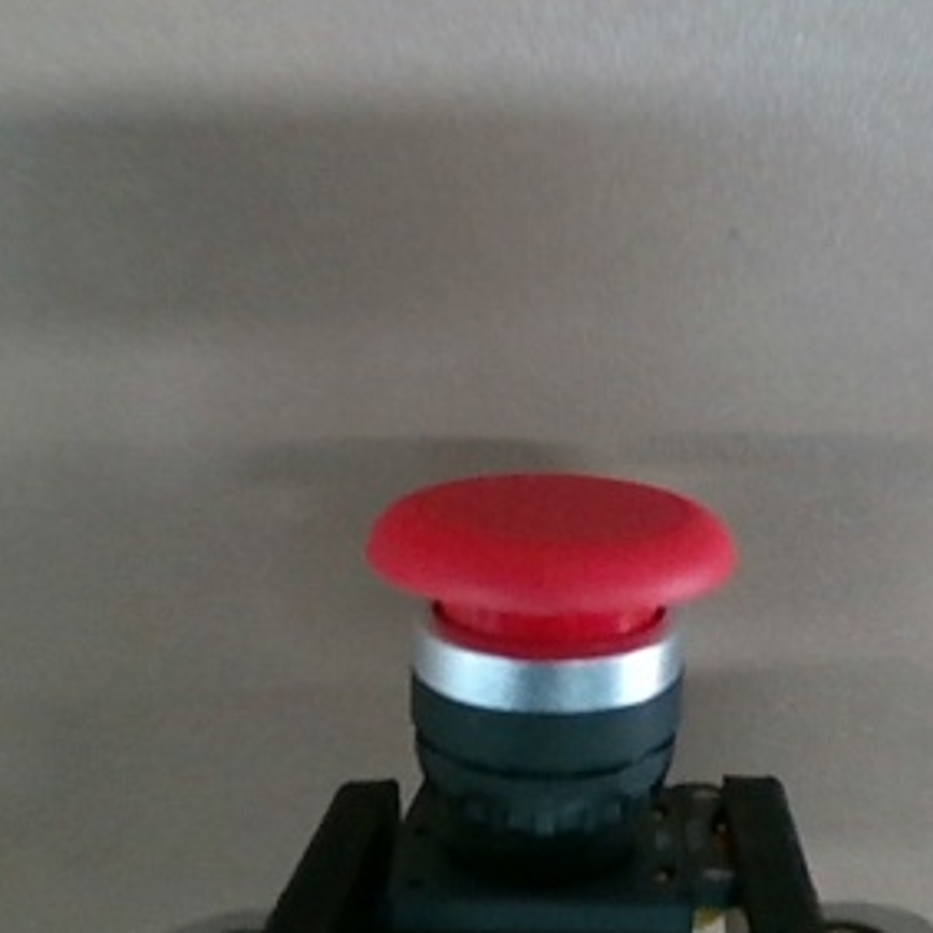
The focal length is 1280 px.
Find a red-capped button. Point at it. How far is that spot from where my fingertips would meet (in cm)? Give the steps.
Where the fingertips would meet: pixel (560, 845), depth ≈ 16.4 cm
Red-capped button: pixel (545, 565), depth ≈ 13.0 cm
Ahead = object depth - fingertip depth = 13.0 - 16.4 = -3.4 cm
Right of the fingertips ≈ 0.1 cm
Down from the fingertips ≈ -4.1 cm
Total distance = √(ahead² + right² + down²) = √((-3.4)² + 0.1² + (-4.1)²) = 5.3 cm
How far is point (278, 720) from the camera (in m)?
0.183
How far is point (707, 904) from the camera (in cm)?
13.6
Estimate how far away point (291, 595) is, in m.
0.179
